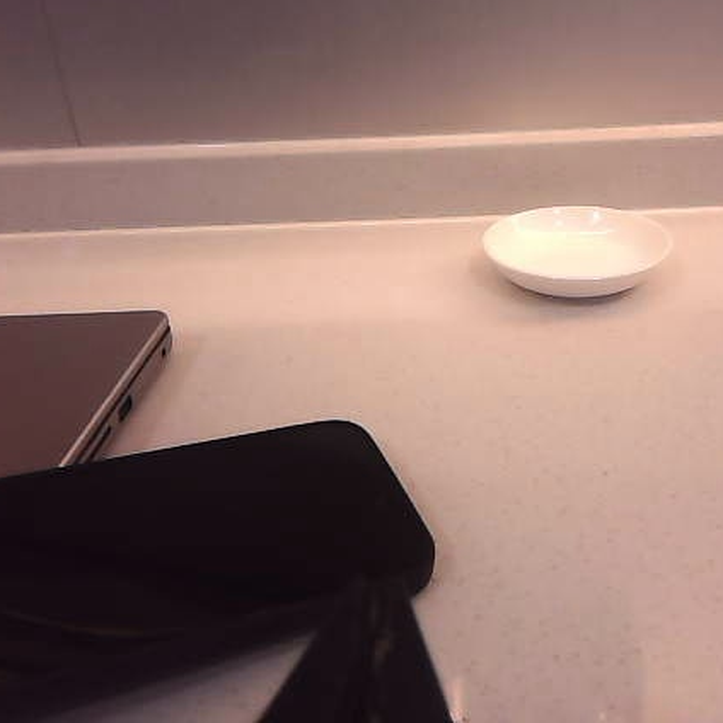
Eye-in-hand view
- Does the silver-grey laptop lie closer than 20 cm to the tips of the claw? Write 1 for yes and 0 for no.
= 0
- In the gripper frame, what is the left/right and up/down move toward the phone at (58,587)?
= 10.2 cm left, 9.7 cm down
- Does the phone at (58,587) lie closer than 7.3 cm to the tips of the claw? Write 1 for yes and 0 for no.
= 0
